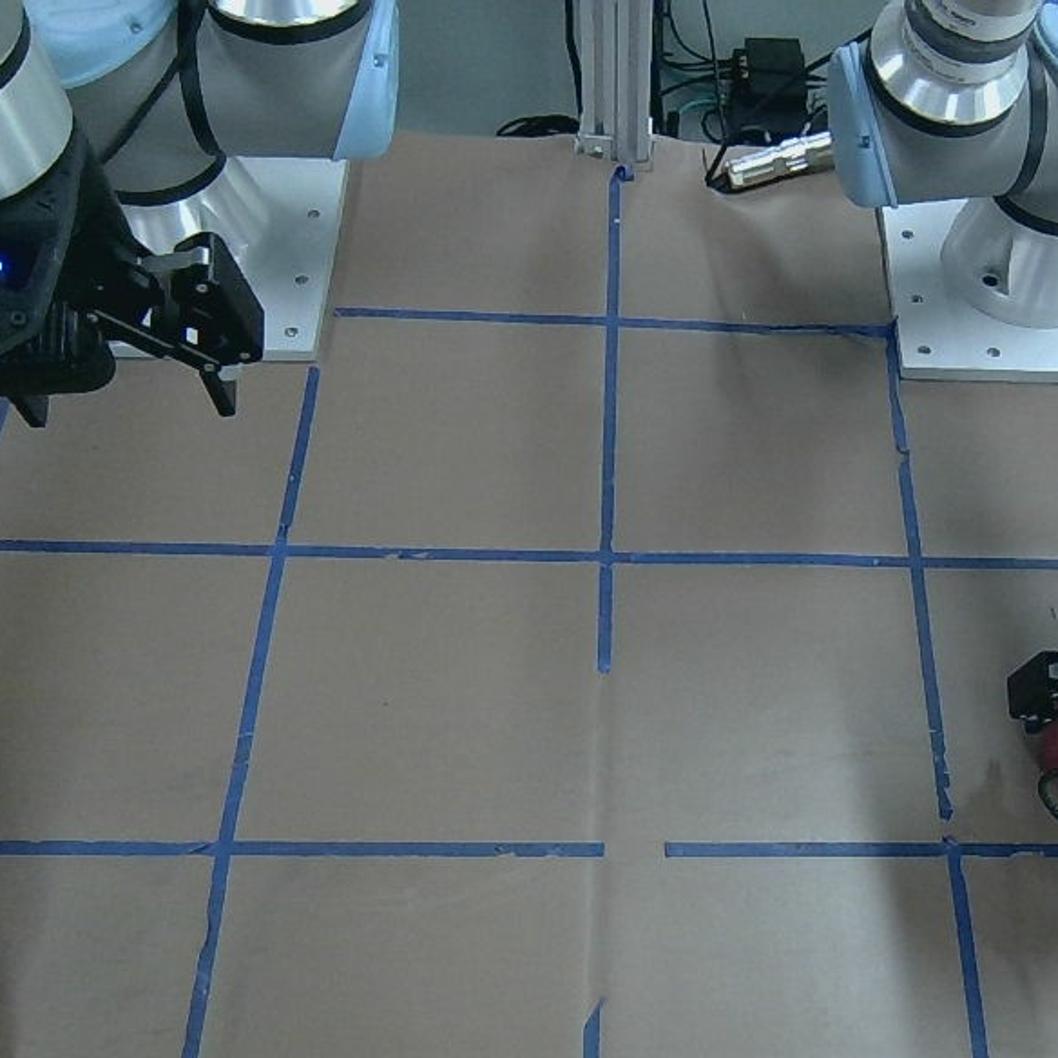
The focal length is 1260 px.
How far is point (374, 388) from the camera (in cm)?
104.0
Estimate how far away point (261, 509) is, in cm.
98.2
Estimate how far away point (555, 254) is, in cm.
112.6
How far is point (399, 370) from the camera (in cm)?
105.2
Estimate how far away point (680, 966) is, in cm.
81.9
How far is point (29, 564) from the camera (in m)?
0.944
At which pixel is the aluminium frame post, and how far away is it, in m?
(615, 37), 1.090 m
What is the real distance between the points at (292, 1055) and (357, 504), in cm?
42.2
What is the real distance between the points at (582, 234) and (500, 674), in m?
0.462
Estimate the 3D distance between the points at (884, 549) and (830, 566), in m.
0.046
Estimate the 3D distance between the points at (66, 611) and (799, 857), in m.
0.567
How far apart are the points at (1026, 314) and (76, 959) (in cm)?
88.1
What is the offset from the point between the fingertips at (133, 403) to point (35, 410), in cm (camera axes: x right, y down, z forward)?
-4.3, 0.6, -1.2
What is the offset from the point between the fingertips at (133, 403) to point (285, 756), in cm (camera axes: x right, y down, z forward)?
-0.4, 19.5, 24.4
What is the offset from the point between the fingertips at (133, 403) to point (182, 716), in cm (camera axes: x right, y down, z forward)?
-8.2, 16.8, 25.8
